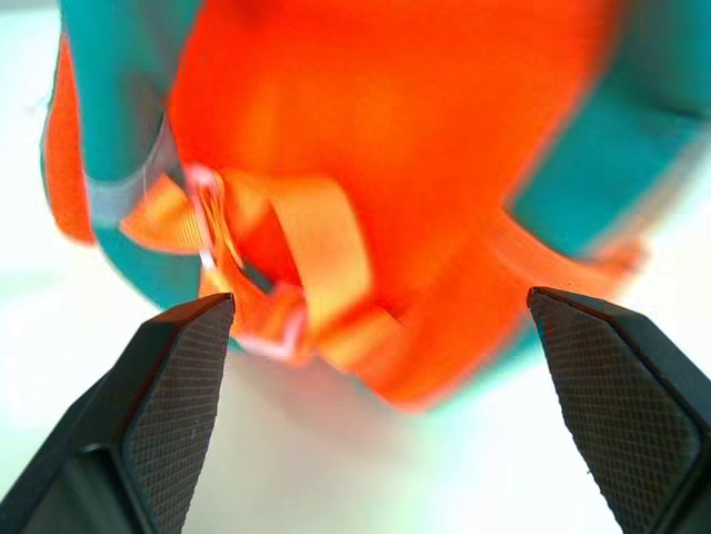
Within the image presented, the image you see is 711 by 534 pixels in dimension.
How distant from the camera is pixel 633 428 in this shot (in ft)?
0.223

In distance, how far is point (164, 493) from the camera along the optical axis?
6.6 cm

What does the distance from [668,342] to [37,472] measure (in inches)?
3.62

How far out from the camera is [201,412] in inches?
3.24

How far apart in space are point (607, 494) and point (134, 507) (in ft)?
0.248

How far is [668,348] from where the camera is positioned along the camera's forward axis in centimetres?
6.8

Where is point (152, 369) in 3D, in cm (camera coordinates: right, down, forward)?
(-3.0, 1.6, 6.6)

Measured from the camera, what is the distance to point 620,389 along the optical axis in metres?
0.071

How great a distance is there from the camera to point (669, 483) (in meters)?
0.061

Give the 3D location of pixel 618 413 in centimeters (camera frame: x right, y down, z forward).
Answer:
(4.4, 2.4, 7.2)

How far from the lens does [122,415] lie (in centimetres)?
5.8

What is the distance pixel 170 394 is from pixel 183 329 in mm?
11

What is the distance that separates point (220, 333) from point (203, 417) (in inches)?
0.72

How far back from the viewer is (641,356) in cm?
6.7

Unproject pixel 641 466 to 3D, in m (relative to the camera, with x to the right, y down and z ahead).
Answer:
(0.044, 0.030, 0.066)

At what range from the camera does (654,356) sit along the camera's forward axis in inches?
2.62
